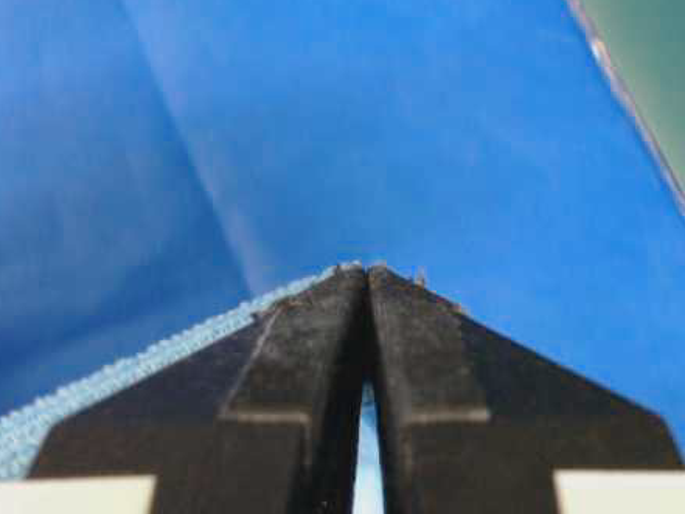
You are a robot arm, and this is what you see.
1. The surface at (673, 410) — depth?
It's 31.2 centimeters away.
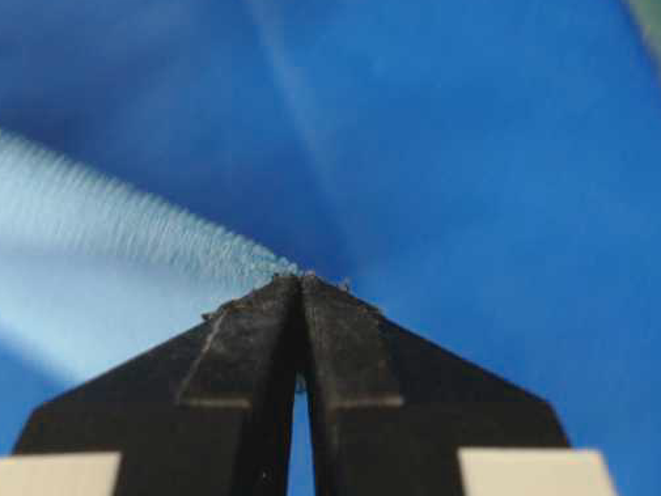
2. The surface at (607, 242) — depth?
It's 34.4 centimeters away.
